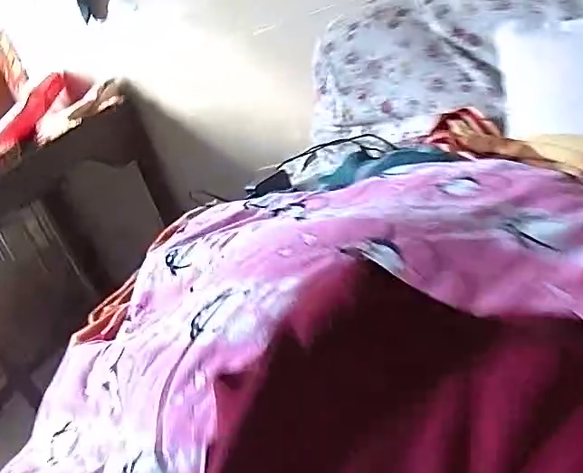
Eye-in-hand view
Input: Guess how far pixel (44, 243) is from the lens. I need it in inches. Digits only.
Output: 95.2
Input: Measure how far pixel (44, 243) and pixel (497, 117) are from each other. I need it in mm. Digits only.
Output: 2204
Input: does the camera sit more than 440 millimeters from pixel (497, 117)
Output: yes
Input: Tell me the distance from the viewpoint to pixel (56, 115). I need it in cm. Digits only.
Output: 183.9
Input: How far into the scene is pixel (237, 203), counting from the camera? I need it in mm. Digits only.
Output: 723
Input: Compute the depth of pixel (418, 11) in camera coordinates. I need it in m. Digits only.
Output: 0.868
